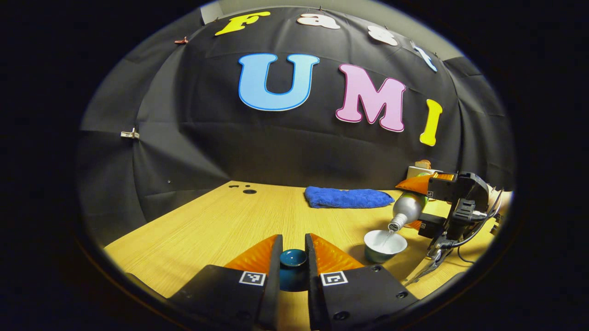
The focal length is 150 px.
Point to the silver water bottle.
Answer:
(407,209)

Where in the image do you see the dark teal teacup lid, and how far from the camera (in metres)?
(293, 259), 0.098 metres

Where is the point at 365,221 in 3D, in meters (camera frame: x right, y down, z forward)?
(0.202, 0.165, 0.360)

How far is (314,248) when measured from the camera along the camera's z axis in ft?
0.35

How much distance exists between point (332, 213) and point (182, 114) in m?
0.76

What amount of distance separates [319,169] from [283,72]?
0.50 m

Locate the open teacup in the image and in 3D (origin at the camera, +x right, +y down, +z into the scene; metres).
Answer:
[384, 243], at (0.162, 0.148, 0.196)

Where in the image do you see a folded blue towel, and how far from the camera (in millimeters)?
(347, 197), 497 millimeters

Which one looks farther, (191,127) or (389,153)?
(389,153)

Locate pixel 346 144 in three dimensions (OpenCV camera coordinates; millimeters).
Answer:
(228, -128, 602)

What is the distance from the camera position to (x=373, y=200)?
497 mm

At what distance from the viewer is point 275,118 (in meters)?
0.55

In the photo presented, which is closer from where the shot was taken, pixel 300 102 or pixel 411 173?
pixel 300 102

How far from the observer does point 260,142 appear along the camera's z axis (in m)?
0.59

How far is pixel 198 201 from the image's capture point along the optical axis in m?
0.39

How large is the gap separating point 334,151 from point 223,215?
0.51 meters

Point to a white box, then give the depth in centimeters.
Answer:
(416, 171), 58.0 centimeters

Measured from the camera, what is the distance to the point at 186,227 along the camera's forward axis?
0.23m

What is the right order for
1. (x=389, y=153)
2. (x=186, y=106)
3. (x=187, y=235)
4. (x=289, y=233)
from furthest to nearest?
(x=389, y=153)
(x=186, y=106)
(x=289, y=233)
(x=187, y=235)

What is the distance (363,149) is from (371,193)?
228mm

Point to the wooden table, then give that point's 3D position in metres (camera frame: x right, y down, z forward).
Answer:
(221,225), at (-0.164, 0.140, 0.282)

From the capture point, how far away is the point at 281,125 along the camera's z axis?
1.858 ft

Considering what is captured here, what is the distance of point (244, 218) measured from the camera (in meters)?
0.34
